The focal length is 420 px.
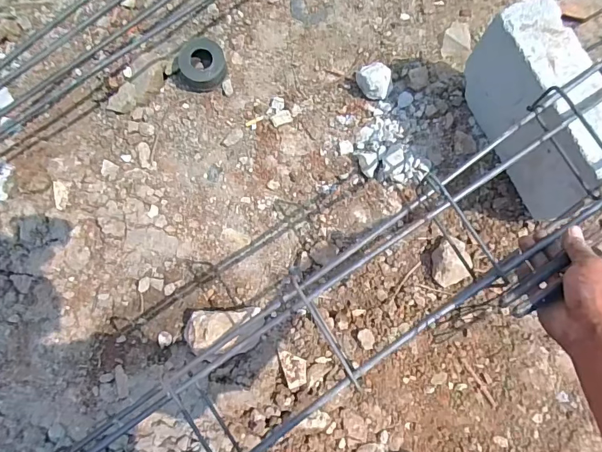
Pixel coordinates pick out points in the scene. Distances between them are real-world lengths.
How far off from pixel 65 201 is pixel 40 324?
8.55 inches

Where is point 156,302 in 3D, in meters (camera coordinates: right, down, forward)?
(-0.260, 0.137, 0.758)

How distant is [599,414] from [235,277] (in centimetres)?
55.8

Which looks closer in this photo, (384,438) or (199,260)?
(384,438)

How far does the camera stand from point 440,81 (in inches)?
29.41

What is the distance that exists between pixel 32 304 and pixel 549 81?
2.870ft

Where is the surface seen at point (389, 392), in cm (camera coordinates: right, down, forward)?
(14.6, 27.5, 69.9)

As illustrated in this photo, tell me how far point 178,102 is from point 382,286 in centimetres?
50.6

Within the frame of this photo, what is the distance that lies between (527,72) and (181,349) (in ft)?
2.262

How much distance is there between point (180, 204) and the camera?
774mm

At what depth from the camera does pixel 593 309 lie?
0.354m

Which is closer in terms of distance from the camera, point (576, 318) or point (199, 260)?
point (576, 318)

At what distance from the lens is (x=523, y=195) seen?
70.2 centimetres

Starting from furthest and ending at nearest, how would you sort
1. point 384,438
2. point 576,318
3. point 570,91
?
point 384,438 → point 570,91 → point 576,318

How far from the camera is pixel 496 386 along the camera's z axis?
69.5 centimetres

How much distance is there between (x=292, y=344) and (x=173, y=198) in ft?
1.117

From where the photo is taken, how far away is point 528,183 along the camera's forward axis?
2.207 ft

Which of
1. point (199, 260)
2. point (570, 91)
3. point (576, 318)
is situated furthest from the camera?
point (199, 260)

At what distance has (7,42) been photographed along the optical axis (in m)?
0.819

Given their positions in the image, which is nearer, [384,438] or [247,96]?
[384,438]

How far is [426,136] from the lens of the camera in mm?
747

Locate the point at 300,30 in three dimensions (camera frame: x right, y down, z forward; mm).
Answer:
(0, -365, 788)

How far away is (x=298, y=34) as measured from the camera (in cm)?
78.6
